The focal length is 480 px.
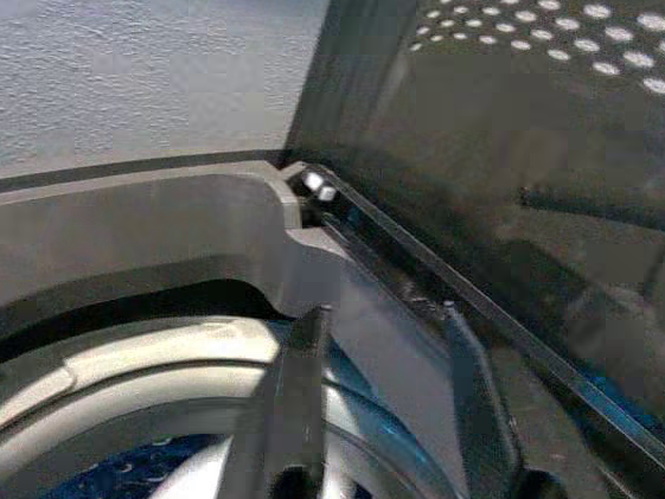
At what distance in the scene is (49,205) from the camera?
0.872 feet

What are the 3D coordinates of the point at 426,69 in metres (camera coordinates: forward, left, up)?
(0.270, -0.053, 0.101)

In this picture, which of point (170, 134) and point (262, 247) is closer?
point (262, 247)

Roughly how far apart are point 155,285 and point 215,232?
0.053m

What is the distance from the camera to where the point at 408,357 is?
0.859 ft

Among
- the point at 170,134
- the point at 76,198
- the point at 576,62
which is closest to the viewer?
the point at 576,62

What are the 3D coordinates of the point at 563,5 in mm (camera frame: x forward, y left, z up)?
(216, -105, 110)

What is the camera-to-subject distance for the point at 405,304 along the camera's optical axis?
258 millimetres

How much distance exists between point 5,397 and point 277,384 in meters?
0.280

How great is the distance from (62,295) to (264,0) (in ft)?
1.060

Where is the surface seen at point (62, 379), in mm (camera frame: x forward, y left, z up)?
(302, 170, -82)

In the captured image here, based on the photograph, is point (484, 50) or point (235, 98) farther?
point (235, 98)

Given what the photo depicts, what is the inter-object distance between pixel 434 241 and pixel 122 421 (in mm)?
248

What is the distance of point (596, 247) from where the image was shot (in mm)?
202

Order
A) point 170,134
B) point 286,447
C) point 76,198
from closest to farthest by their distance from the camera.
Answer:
1. point 286,447
2. point 76,198
3. point 170,134

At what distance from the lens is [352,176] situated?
0.316 m

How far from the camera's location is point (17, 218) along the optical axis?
0.847 ft

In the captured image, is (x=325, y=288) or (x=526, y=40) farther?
(x=325, y=288)

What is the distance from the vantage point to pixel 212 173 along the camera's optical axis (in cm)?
31.3

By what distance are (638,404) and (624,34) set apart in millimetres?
153

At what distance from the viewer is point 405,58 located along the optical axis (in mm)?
279

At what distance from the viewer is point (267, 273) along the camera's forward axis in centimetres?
33.6

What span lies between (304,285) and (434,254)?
0.315ft
